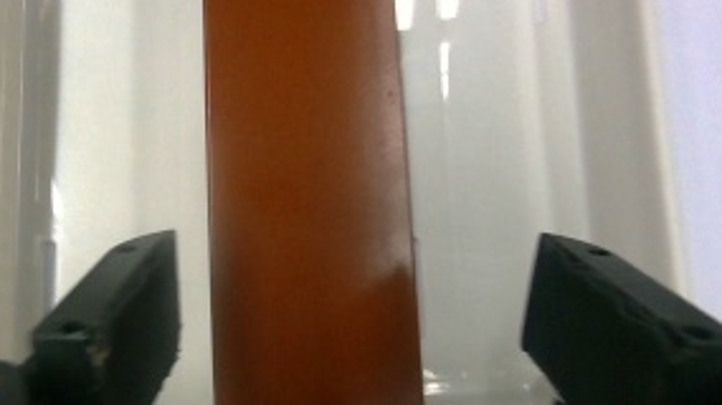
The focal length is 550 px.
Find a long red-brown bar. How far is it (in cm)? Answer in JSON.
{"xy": [315, 307], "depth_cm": 12.6}
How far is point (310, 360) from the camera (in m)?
0.124
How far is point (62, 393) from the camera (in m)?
0.068
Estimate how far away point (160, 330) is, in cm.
8.9
